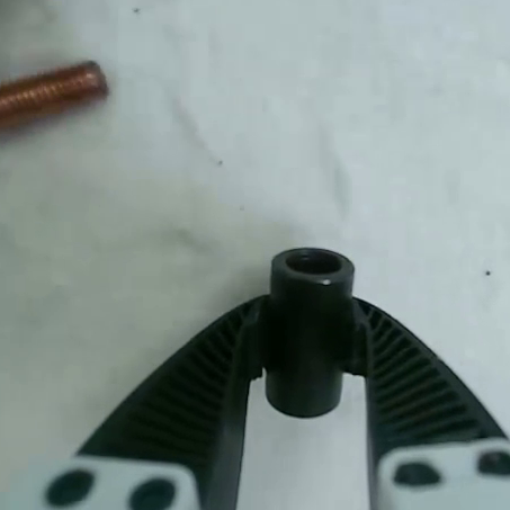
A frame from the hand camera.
If you measured the black sleeve with a tape, what would you get along its longest side? Round it.
Answer:
About 4 cm.
Not the length, the width: how wide is the black sleeve? Round it.
Answer:
About 2 cm.
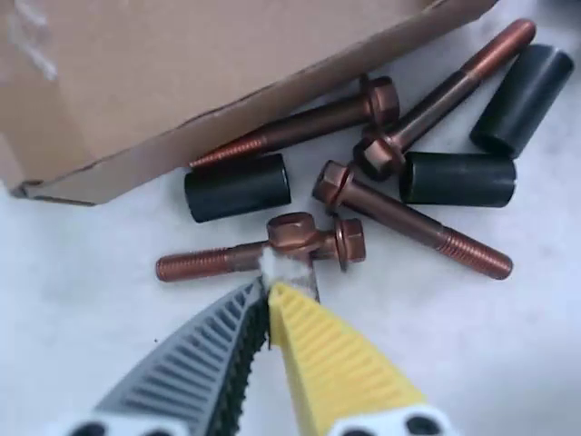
If you measured the sleeve with a tape, what would you get along its longest side? Round it.
Answer:
About 4 cm.
Not the length, the width: how wide is the sleeve? Round it.
Answer:
About 2 cm.
